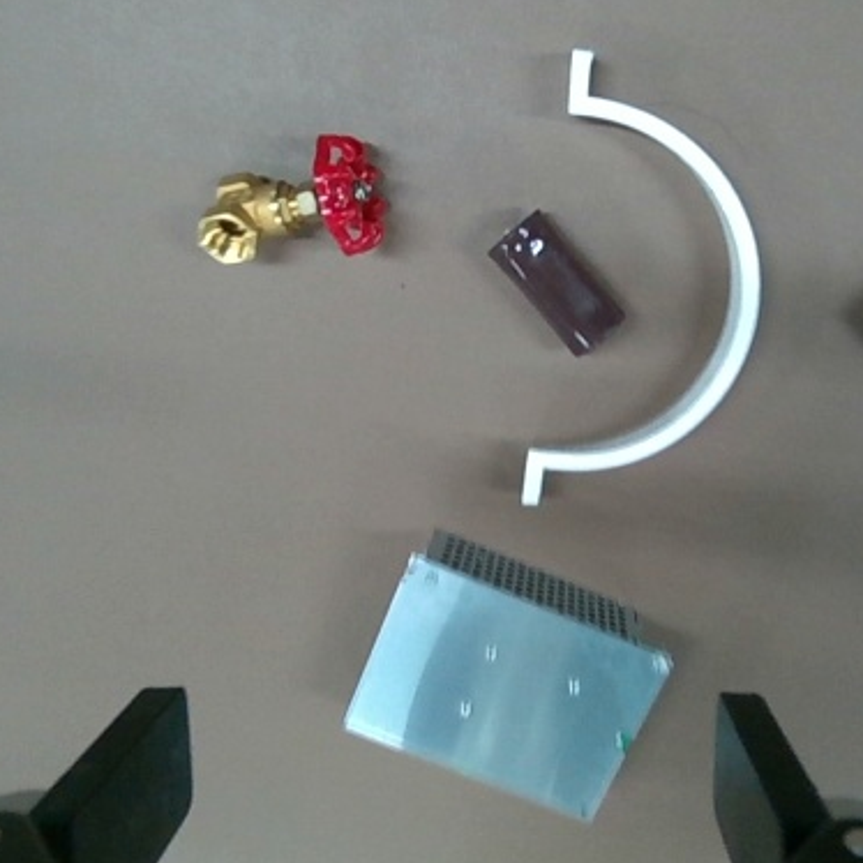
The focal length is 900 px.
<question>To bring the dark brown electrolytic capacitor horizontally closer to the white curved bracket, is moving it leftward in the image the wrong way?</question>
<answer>Yes</answer>
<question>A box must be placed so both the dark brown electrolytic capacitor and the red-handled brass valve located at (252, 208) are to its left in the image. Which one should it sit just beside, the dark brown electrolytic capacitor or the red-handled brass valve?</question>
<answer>The dark brown electrolytic capacitor</answer>
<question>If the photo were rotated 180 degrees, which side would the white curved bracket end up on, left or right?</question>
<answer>Left</answer>
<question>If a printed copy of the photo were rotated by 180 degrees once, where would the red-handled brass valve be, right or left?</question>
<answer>Right</answer>
